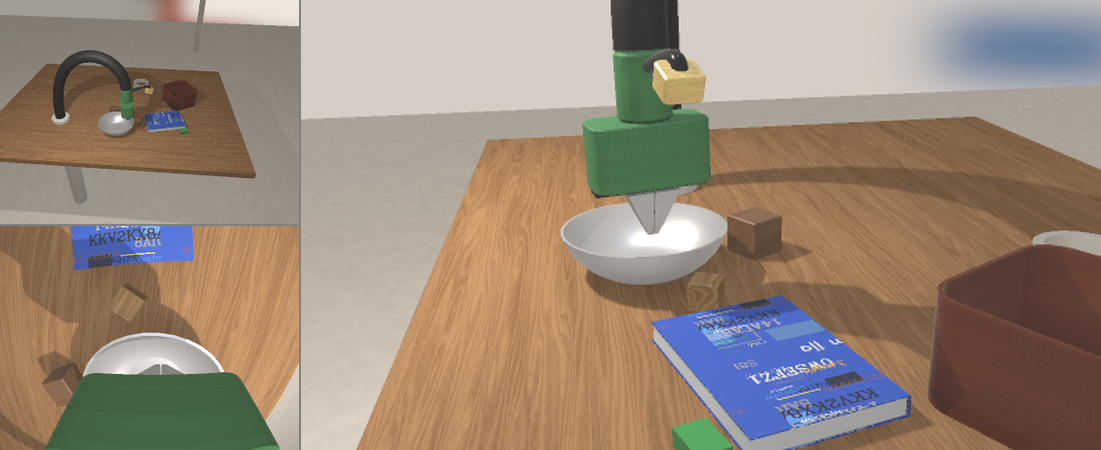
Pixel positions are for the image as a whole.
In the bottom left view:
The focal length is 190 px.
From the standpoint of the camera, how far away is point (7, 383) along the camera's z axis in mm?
299

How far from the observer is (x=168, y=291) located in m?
0.208

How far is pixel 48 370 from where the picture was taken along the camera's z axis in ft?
0.885

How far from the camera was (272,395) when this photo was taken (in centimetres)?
26.1

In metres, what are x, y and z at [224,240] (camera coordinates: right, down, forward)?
(0.085, -0.111, 0.178)

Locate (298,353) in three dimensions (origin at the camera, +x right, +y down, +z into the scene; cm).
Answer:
(23.4, 3.0, 22.6)

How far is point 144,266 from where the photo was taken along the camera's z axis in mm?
199

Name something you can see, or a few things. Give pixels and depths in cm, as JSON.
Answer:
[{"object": "cube", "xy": [127, 302], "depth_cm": 18.6}, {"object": "block", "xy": [63, 383], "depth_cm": 22.0}]

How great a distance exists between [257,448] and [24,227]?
320mm

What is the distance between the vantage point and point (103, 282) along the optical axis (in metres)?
0.209

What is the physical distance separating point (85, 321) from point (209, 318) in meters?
0.156

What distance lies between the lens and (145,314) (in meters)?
0.221

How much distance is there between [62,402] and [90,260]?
0.631ft

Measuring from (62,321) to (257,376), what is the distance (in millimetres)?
294

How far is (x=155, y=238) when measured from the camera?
0.169 metres
